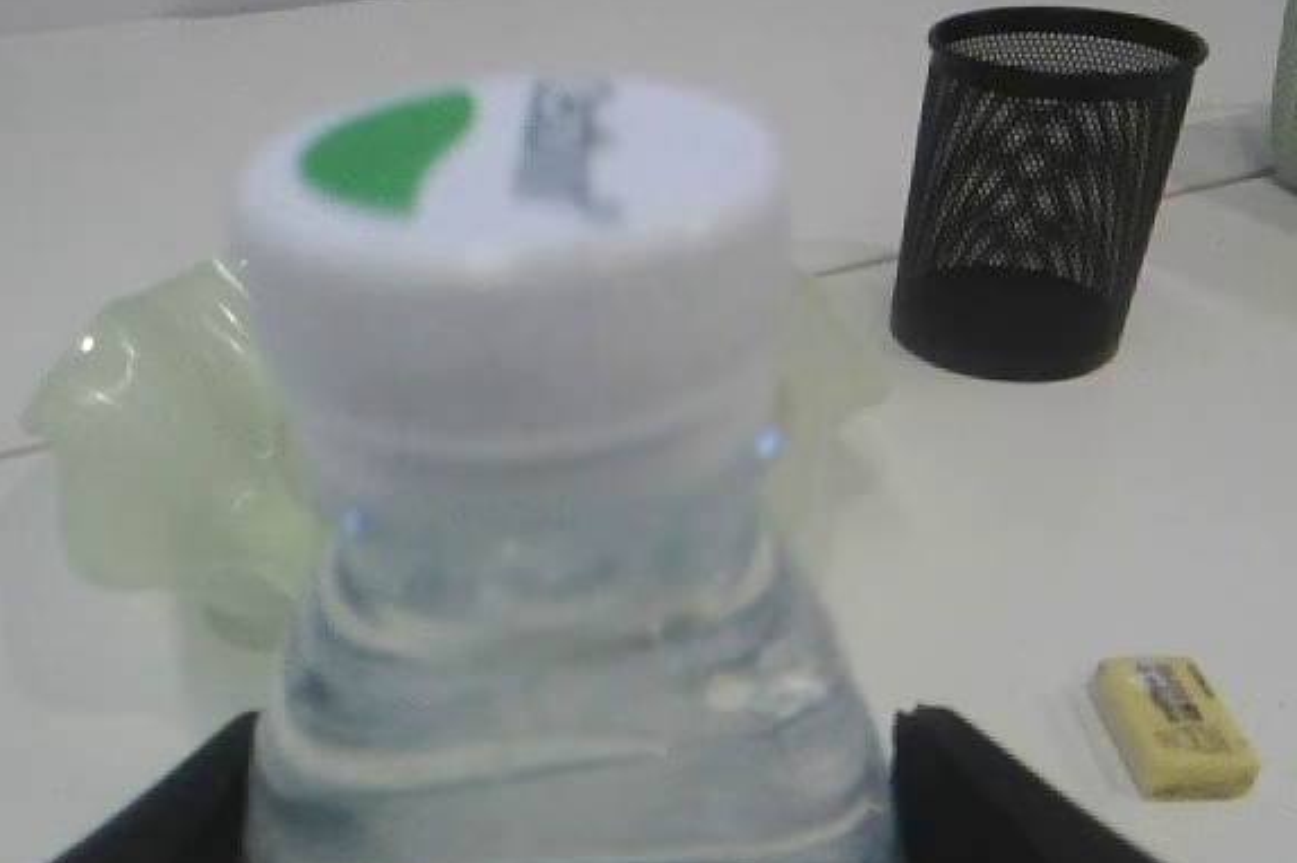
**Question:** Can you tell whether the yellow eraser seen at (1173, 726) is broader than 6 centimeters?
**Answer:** no

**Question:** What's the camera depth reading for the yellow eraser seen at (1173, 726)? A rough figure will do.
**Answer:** 24 centimeters

